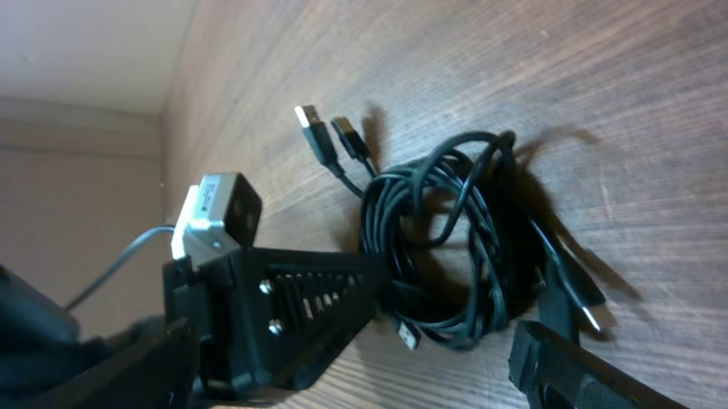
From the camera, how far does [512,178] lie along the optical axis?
15.2 centimetres

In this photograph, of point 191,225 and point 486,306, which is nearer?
point 486,306

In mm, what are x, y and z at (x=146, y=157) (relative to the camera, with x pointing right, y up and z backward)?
(-513, 111, -880)

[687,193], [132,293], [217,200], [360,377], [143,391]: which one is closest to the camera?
[143,391]

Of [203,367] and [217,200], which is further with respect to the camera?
[217,200]

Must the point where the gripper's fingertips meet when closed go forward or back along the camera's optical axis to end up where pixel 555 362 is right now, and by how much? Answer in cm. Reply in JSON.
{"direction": "back", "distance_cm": 1.7}

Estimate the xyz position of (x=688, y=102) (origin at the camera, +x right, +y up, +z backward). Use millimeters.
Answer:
(98, 30, -109)

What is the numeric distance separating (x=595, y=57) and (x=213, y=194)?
0.657 feet

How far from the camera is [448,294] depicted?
0.603 feet

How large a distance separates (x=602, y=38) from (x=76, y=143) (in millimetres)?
993

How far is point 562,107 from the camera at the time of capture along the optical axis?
138mm

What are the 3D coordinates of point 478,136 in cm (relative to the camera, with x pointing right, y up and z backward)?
(5.2, 2.9, -16.1)

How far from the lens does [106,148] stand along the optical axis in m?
0.839

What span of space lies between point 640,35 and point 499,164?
0.202ft

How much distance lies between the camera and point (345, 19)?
25.4 centimetres

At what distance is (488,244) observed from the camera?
0.150 metres

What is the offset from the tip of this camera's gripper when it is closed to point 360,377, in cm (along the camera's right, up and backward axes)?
(0.0, -8.2, -15.2)

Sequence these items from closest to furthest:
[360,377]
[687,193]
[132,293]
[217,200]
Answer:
[687,193] → [217,200] → [360,377] → [132,293]

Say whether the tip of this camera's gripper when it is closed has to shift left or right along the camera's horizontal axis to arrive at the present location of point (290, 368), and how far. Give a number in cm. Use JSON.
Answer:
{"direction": "left", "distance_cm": 3.1}

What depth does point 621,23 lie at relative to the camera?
0.400 feet

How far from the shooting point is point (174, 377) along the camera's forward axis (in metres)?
0.083

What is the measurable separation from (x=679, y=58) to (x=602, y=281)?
74 millimetres

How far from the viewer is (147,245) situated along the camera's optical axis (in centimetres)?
85.4

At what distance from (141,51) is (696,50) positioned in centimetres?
81.2

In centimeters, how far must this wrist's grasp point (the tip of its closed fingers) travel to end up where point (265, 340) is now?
8.0

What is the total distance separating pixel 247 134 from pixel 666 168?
379 mm

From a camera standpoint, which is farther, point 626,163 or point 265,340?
point 265,340
